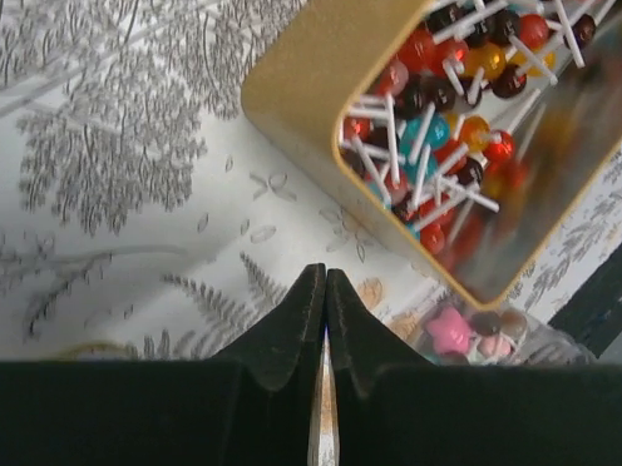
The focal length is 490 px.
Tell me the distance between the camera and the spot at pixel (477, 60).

18.0 centimeters

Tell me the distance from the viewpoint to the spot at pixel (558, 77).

22.0 centimeters

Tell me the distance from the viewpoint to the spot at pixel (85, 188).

13.9 centimeters

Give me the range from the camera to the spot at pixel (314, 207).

18.5 centimeters

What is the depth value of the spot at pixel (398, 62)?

15.9 centimeters

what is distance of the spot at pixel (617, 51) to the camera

20.9 centimeters

